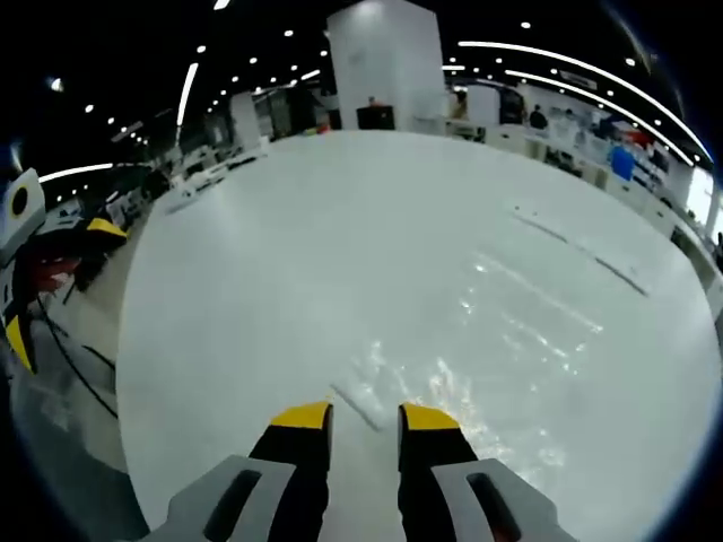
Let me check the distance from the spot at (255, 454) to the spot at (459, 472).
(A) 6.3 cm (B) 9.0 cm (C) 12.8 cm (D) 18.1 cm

A

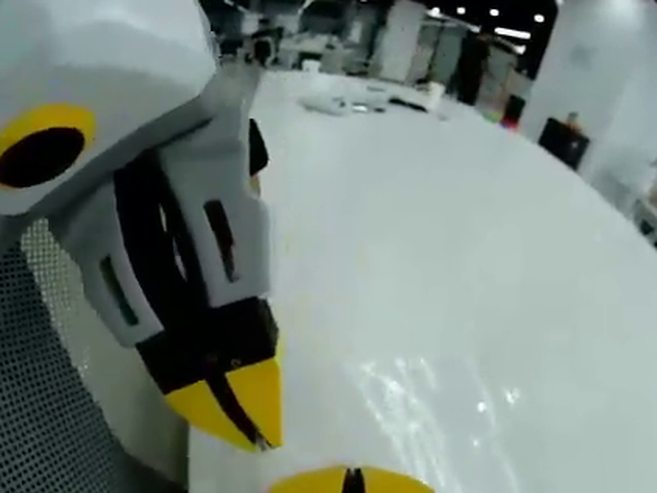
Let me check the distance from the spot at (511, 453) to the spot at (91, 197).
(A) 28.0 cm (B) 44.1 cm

A

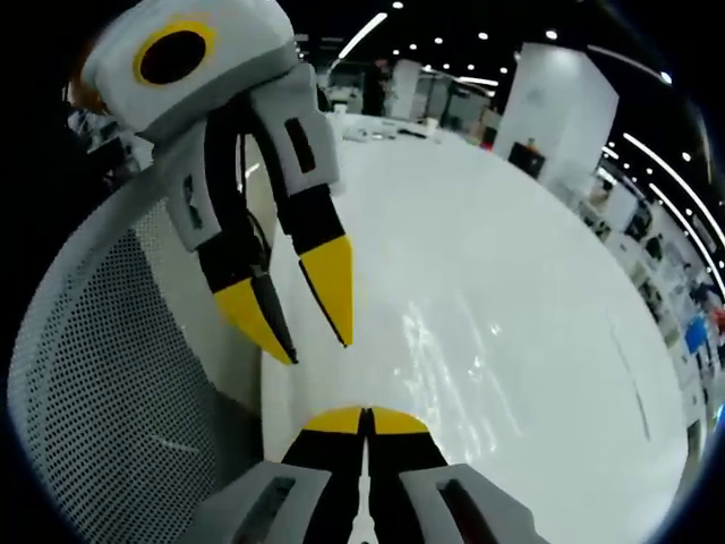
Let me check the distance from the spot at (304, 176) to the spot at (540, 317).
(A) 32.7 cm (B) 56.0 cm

A

